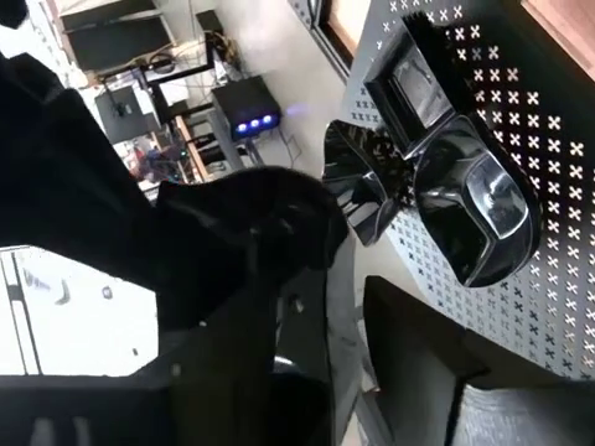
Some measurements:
In this image, the depth of the rack at pixel (x=585, y=236) is roughly 20 cm.
Along the camera's viewing axis, the plates at pixel (x=474, y=203) is 24 cm out.
Looking through the camera, the spot at pixel (x=9, y=109) is about 11 cm away.
The estimated depth of the spot at pixel (x=296, y=97) from the camera is 321 cm.
